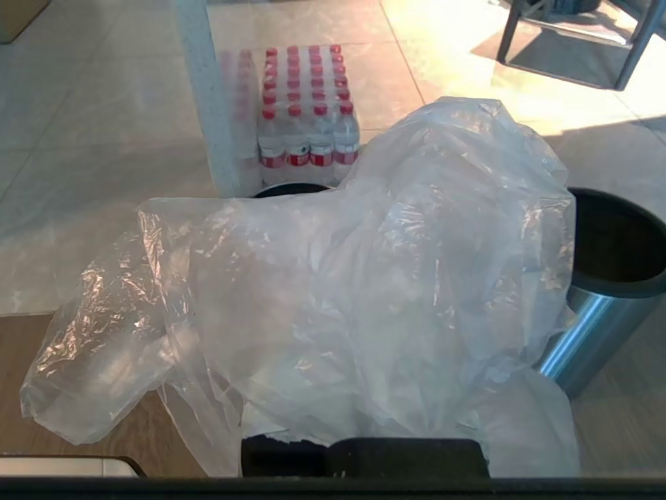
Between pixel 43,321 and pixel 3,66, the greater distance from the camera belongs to pixel 3,66.
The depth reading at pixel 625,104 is 60.5 inches.
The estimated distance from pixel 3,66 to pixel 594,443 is 88.8 inches.
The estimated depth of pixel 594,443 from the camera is 30.5 inches.
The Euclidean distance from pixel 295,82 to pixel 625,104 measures 43.9 inches.
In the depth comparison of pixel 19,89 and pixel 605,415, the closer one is pixel 605,415.
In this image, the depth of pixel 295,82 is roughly 46.1 inches.
